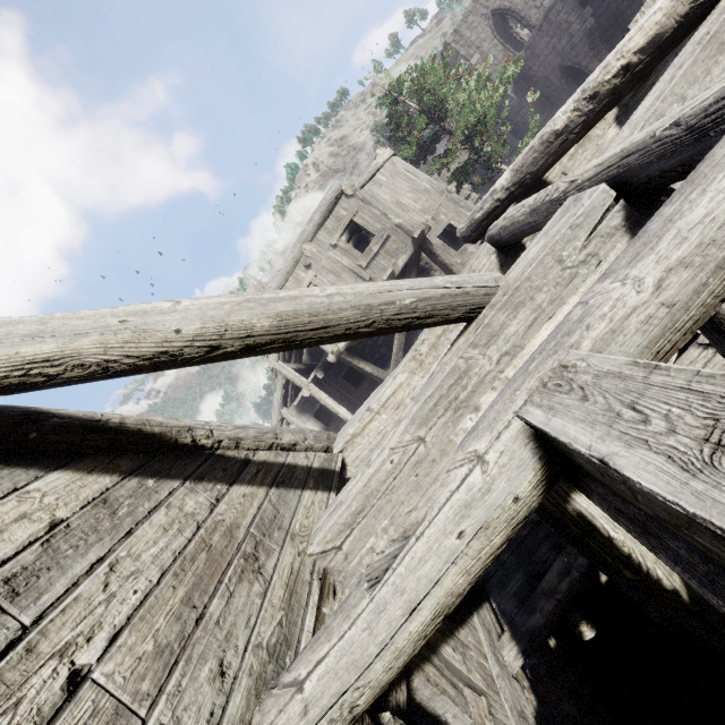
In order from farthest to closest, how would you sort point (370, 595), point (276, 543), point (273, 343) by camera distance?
point (276, 543)
point (273, 343)
point (370, 595)

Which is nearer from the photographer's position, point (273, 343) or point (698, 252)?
point (698, 252)

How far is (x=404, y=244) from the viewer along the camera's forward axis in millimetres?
11508

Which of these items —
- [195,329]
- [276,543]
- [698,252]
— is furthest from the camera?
[276,543]

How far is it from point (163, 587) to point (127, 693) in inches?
23.4

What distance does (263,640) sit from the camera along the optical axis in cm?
244

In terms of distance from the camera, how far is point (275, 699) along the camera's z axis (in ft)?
6.38

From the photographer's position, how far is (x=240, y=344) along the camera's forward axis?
2.50m

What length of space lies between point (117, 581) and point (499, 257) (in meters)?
5.60

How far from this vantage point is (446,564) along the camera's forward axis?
169 cm

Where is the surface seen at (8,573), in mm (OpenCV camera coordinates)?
(-1863, 1112, 1908)

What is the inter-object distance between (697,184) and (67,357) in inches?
129

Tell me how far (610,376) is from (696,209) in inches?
34.2

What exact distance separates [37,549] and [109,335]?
1.29m

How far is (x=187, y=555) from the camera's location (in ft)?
8.64

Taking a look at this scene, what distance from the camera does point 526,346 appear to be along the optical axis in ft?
10.1

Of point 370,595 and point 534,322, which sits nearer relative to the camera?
point 370,595

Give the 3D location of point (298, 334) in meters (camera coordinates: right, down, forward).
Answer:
(-0.47, -0.20, 2.65)

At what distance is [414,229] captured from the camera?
11.4m

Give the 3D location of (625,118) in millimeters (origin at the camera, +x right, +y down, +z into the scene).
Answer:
(3792, -3515, 5219)

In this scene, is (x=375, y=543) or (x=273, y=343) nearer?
(x=273, y=343)

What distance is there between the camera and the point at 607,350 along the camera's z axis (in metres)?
1.57

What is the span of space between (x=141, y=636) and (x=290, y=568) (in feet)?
4.23
